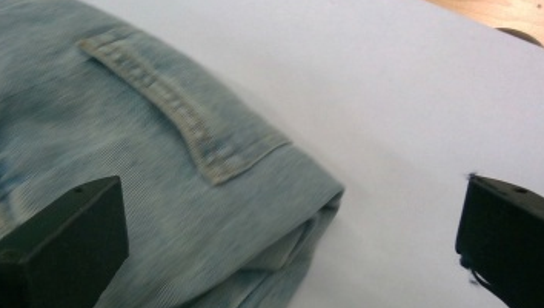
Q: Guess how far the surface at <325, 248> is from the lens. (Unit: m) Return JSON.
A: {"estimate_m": 0.158}
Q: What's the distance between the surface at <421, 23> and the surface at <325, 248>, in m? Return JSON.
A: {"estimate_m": 0.179}
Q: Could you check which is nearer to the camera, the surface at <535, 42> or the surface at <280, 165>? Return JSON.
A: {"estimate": "surface at <280, 165>"}
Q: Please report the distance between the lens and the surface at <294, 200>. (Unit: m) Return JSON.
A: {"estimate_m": 0.141}
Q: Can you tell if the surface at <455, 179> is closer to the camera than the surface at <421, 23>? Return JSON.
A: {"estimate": true}
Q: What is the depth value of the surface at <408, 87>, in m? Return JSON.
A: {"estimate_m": 0.212}
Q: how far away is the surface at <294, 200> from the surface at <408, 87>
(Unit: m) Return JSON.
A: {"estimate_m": 0.120}
